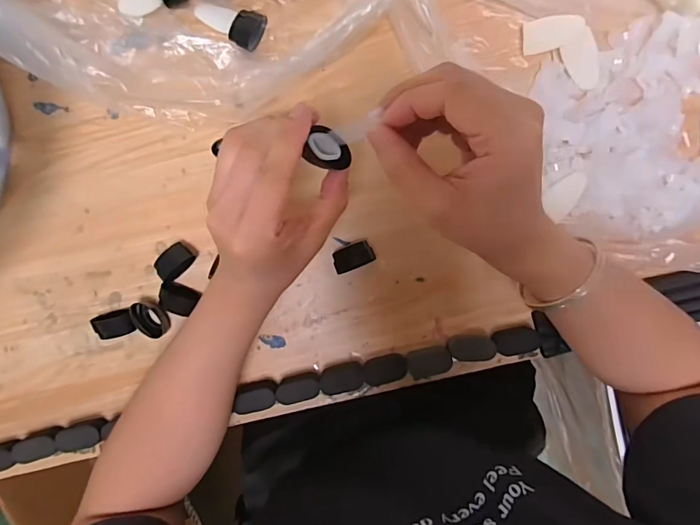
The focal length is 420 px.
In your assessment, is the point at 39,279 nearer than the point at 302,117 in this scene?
No

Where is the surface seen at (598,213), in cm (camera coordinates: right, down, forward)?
(20.7, -4.1, 34.9)

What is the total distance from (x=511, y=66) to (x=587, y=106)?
70mm

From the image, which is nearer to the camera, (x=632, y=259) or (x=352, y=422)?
(x=632, y=259)

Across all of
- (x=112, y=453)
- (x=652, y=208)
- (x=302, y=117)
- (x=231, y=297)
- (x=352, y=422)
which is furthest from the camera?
(x=352, y=422)

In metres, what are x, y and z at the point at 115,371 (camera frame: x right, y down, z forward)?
(-0.206, 0.096, 0.375)

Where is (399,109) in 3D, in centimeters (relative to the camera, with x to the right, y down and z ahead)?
(2.4, -7.5, 20.5)

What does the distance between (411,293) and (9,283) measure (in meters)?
0.34

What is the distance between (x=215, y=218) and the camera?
23.5cm

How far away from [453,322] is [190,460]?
0.23m

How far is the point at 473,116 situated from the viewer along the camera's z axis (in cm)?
19.1

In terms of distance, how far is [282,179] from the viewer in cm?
22.8

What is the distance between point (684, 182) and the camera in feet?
1.12

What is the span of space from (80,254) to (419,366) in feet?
1.01

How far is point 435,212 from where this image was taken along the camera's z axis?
217 mm

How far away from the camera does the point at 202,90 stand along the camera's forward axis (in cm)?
33.6

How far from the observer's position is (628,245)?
34.3 cm

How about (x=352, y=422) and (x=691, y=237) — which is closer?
(x=691, y=237)

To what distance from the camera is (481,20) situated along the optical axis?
1.113 ft

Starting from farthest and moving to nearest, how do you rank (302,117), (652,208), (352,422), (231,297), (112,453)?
(352,422) > (652,208) > (112,453) > (231,297) > (302,117)

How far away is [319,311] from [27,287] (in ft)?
0.82

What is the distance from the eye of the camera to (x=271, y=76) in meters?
0.32

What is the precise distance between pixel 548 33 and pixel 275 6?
8.66 inches
